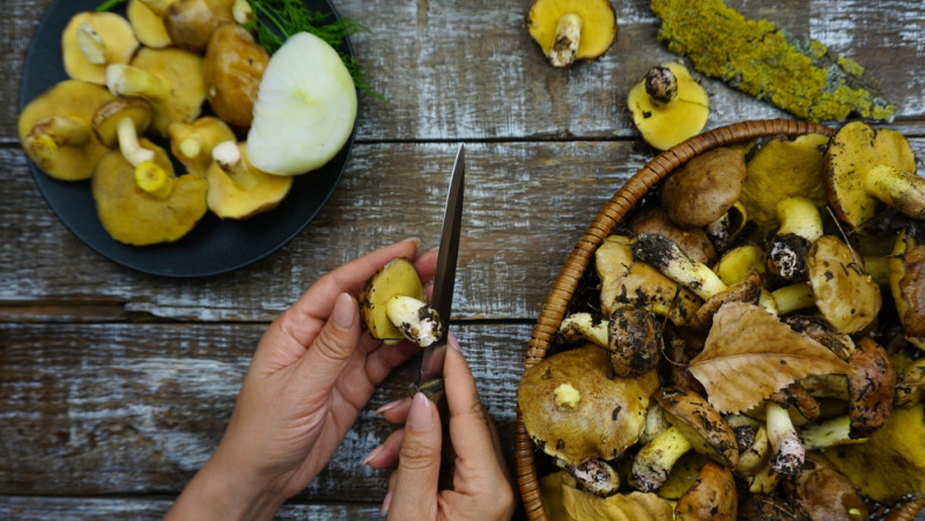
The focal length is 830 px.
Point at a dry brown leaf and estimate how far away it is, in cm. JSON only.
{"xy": [756, 358], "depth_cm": 42.4}
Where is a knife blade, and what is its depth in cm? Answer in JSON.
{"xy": [444, 274], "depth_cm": 47.8}
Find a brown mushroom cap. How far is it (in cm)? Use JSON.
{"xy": [591, 410], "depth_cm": 43.1}
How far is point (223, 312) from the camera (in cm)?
58.7
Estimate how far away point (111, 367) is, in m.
0.599
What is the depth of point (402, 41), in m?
0.577
